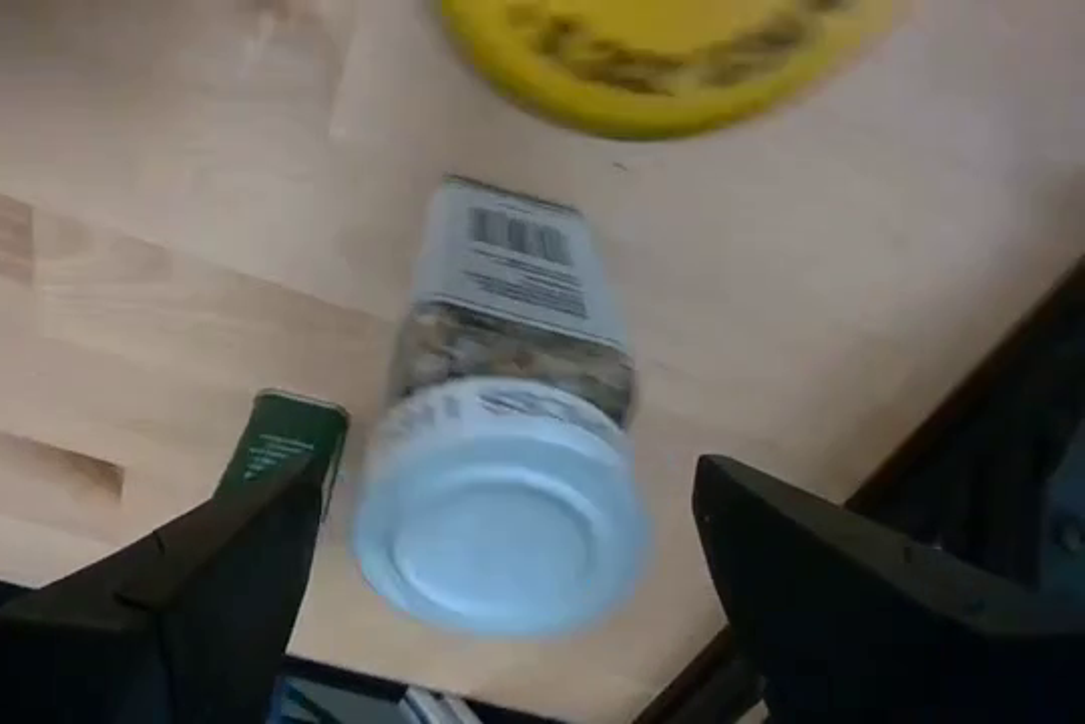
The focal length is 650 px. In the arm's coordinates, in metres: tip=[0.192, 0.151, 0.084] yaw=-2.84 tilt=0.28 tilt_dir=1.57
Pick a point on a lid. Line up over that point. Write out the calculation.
Lid: at (503, 535)
Going straight down, the gripper lands at: (509, 476)
Gap right in the picture: about -0.001 m
Gap up in the picture: about 0.003 m
Picture right, in the arm's axes = (cos(yaw), sin(yaw)) = (cos(-2.84), sin(-2.84)) = (-0.955, -0.297)
Picture up, in the arm's axes = (-sin(yaw), cos(yaw)) = (0.297, -0.955)
Move = gap right * picture right + gap up * picture up = -0.001 * (-0.955, -0.297) + 0.003 * (0.297, -0.955) = (0.002, -0.003) m
Target = tip + move = (0.192, 0.151) + (0.002, -0.003) = (0.194, 0.148) m
Length of the move = sqrt(0.002^2 + (-0.003)^2) = 0.004 m
Lined up before the move (within 0.02 m)? 0.004 < 0.02, so yes
